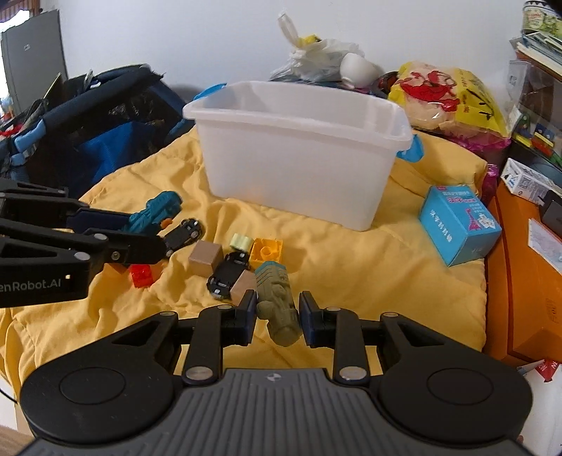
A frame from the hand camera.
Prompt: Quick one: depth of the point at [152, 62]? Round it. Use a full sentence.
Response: The camera is separated from the point at [152, 62] by 37 inches.

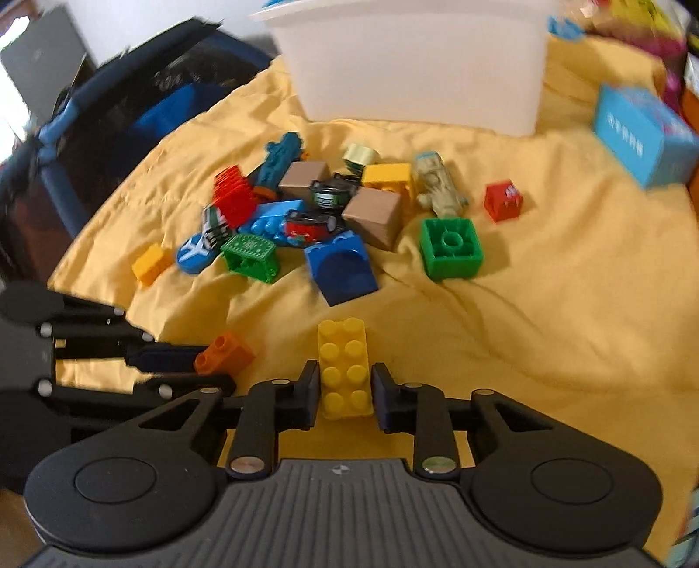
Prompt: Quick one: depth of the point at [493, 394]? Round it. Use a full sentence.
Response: The camera is separated from the point at [493, 394] by 3 inches.

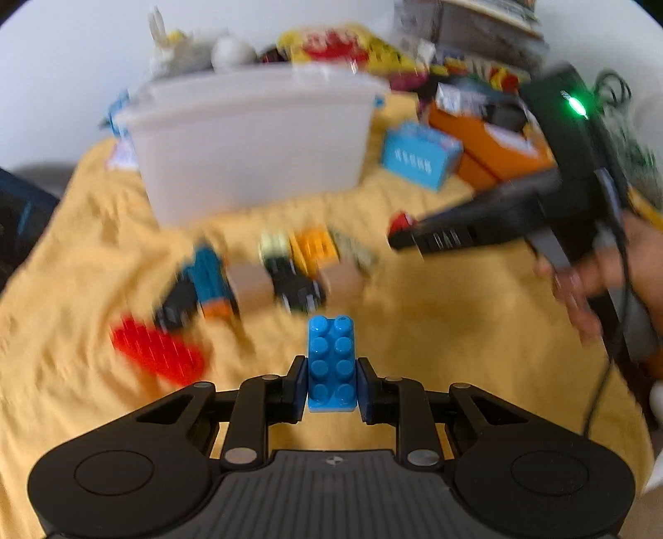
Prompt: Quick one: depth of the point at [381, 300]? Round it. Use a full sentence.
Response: The camera is separated from the point at [381, 300] by 10 inches.

